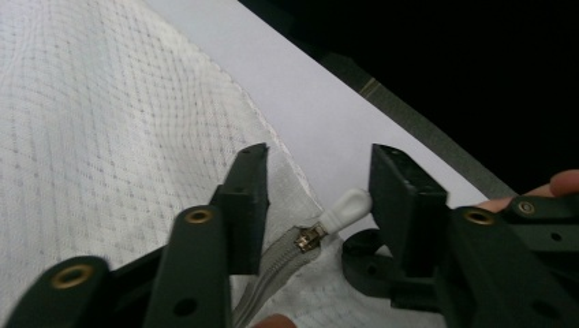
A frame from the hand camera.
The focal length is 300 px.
How far does the camera sit from the point at (156,47)?
195 mm.
Tell me if the point at (79,190) is nearer to the camera than 300 mm.
yes
Does the gap between the lens and the point at (298,135) exceed 400 mm?
no
Calculate the distance from the point at (193,181) to the point at (185,194).
Close to 8 mm.
